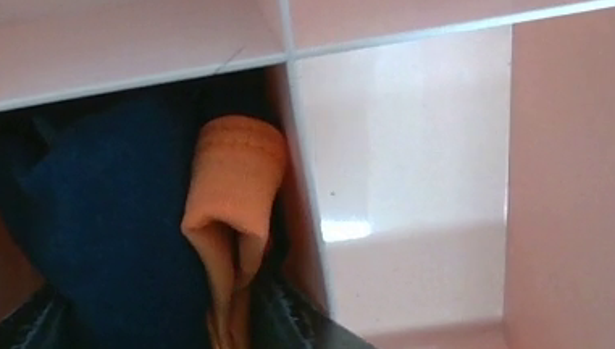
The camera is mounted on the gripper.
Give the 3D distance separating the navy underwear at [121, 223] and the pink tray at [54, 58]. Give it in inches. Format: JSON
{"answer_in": 1.2}
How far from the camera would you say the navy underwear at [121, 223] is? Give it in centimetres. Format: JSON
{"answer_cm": 10.4}
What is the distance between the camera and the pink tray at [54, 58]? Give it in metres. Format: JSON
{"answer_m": 0.110}
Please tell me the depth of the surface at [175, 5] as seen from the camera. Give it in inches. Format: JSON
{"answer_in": 5.5}
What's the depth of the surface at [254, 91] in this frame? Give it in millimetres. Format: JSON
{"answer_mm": 115}
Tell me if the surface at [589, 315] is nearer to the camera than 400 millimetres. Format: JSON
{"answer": true}
